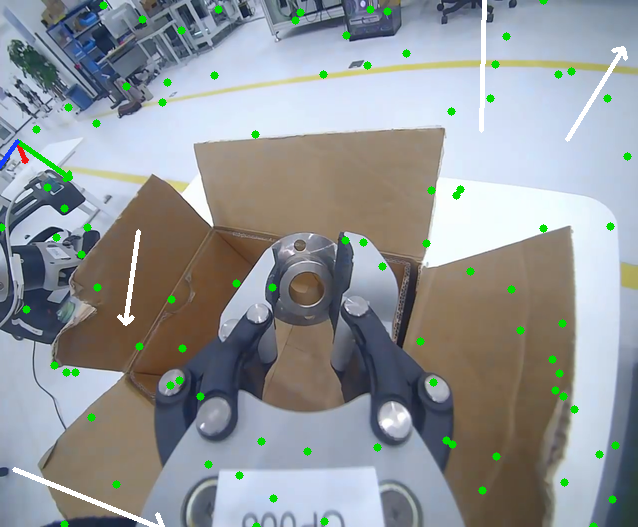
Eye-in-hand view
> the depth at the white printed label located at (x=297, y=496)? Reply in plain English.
The camera depth at the white printed label located at (x=297, y=496) is 1.9 inches.
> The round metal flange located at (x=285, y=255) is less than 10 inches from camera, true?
yes
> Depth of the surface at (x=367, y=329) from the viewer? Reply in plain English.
Along the camera's viewing axis, the surface at (x=367, y=329) is 3.2 inches out.
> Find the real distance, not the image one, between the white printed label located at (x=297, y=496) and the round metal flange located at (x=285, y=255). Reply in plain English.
The Euclidean distance from the white printed label located at (x=297, y=496) to the round metal flange located at (x=285, y=255) measures 3.7 inches.
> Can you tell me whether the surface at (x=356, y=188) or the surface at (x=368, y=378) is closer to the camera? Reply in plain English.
In this photo, of the surface at (x=356, y=188) and the surface at (x=368, y=378), the one closer to the camera is the surface at (x=368, y=378).
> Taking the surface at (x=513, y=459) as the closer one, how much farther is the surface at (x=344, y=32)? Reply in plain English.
Seen from the camera, the surface at (x=344, y=32) lies further off than the surface at (x=513, y=459) by about 90.9 inches.
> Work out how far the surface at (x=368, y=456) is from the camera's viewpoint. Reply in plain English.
The surface at (x=368, y=456) lies at roughly 2.1 inches from the camera.
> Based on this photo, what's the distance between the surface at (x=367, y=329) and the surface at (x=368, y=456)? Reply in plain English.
The surface at (x=367, y=329) and the surface at (x=368, y=456) sit about 1.4 inches from each other.
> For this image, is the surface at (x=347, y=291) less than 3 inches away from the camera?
no
